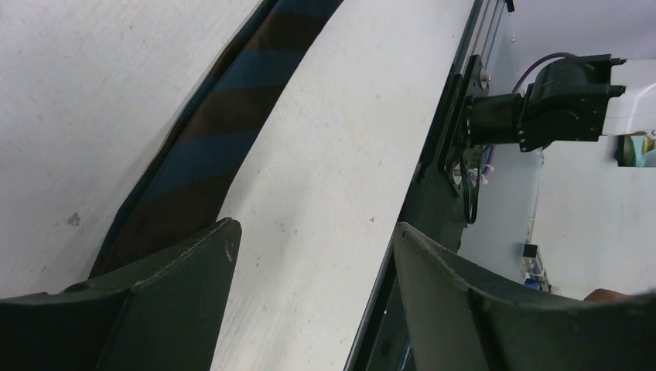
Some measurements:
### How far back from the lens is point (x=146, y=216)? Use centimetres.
13.3 centimetres

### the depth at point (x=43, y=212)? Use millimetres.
125 millimetres

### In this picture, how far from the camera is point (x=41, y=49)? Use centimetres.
12.3 centimetres

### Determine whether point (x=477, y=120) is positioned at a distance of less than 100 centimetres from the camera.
yes

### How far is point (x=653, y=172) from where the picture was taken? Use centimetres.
200.4 centimetres

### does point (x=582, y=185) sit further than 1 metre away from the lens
yes

